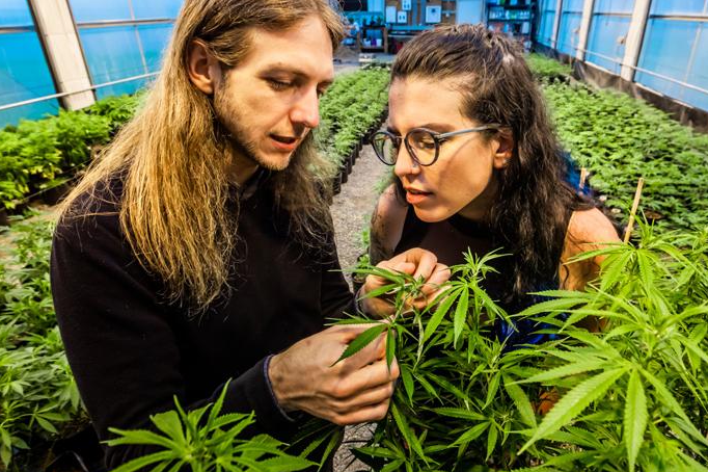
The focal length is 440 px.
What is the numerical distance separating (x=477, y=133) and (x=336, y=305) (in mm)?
652

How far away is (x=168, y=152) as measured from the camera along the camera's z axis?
3.18 feet

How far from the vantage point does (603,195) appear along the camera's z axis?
3307 mm

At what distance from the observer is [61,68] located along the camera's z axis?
681 centimetres

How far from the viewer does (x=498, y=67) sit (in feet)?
4.00

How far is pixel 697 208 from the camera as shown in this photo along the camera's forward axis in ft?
9.61

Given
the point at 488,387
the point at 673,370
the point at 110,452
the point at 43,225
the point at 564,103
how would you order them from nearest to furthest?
the point at 673,370 < the point at 488,387 < the point at 110,452 < the point at 43,225 < the point at 564,103

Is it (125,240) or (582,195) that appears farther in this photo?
(582,195)

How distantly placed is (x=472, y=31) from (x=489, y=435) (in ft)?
3.76

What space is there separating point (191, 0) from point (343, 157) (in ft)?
13.4

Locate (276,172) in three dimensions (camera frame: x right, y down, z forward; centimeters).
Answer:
(-20, -17, 118)

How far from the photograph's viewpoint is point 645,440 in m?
0.46

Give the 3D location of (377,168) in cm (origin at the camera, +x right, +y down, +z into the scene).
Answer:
(35, -95, 608)

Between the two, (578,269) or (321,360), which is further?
(578,269)

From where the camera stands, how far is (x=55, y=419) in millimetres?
1449

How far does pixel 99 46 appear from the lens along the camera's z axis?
7.72 meters

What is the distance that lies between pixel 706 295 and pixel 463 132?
2.30 feet

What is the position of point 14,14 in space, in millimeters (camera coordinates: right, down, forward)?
(-4617, -3048, 6203)

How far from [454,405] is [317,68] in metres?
0.75

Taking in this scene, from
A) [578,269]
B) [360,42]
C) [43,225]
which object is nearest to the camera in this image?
[578,269]

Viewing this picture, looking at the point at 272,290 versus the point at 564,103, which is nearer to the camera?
the point at 272,290

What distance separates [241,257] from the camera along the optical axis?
3.51ft

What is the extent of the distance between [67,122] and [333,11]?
546cm
